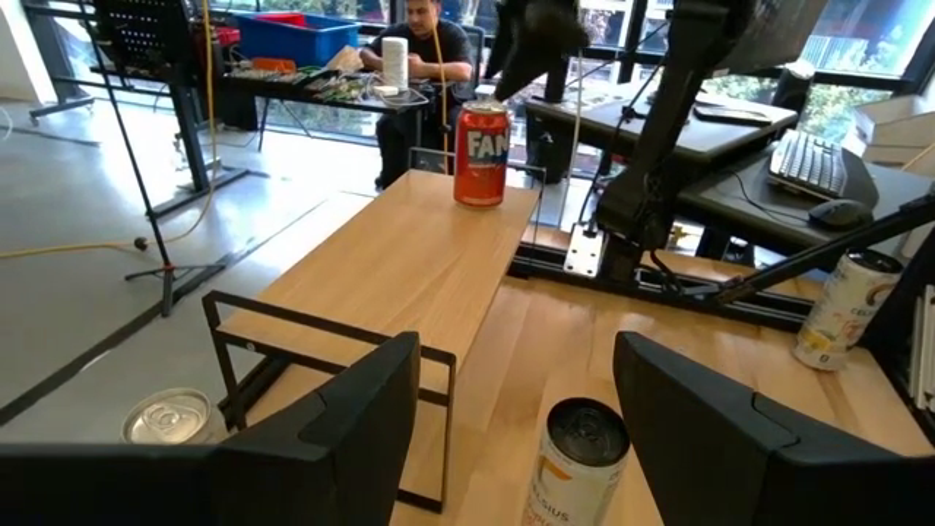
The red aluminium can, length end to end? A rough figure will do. Around 5 inches.
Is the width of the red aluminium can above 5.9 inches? No.
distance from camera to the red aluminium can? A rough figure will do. Around 22 inches.
